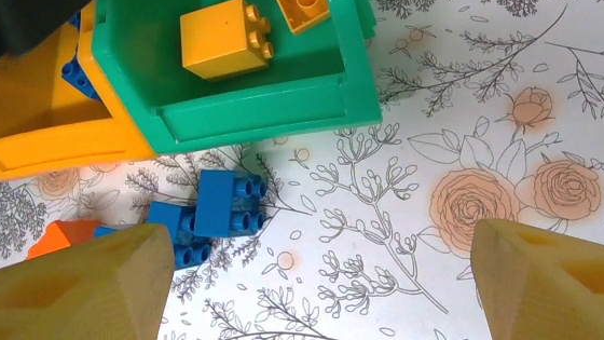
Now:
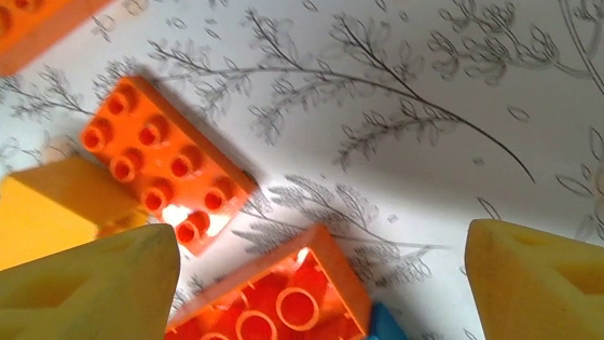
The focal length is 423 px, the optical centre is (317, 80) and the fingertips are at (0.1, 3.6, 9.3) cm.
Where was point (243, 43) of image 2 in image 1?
[206, 325]
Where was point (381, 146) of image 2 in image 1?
out of view
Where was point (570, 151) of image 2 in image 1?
out of view
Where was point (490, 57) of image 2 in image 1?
[357, 295]
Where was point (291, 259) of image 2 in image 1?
out of view
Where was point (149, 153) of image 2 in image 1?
out of view
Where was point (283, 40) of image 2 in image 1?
[230, 316]
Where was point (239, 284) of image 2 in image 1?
out of view
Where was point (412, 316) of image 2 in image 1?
out of view
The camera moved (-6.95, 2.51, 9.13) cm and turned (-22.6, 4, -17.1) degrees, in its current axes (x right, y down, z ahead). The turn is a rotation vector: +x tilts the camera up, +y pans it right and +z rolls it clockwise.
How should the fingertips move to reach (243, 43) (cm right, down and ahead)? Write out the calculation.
In image 1: (206, 325)
Lens distortion: small
Corrected for the turn = (206, 325) rotated by (22.6, -4, 17.1) degrees = (151, 99)
Shift in x = 151 - 243 = -92 px
Pixels from centre = 151 - 317 = -166 px
Depth = (focal length * move right - pixels from centre * move ahead) / shift = (423 * (-6.95) - (-166) * 9.13) / (-92) = (-2939.85 - (-1515.58)) / (-92) = -1424.27 / (-92) = 15.5 cm
Right of the camera = (x - centre x) * depth / focal length = (243 - 317) * 15.5 / 423 = -2.7 cm
Down from the camera = (y - centre y) * depth / focal length = (43 - 80) * 15.5 / 423 = -1.4 cm
Offset = (right, down, depth) - fingertips = (-2.7, -1.4, 15.5) - (0.1, 3.6, 9.3) = (-2.8, -5.0, 6.2) cm
Is that point where the fingertips would close? no
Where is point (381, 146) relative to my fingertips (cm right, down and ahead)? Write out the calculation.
In image 1: out of view, so can't triangulate
Depth ≈ 14.3 cm
Right of the camera = (x - centre x) * depth / focal length = (381 - 317) * 14.3 / 423 = 2.2 cm
Down from the camera = (y - centre y) * depth / focal length = (146 - 80) * 14.3 / 423 = 2.2 cm
Offset = (right, down, depth) - fingertips = (2.2, 2.2, 14.3) - (0.1, 3.6, 9.3) = (2.1, -1.4, 5.0) cm
Is that point where the fingertips would close? no
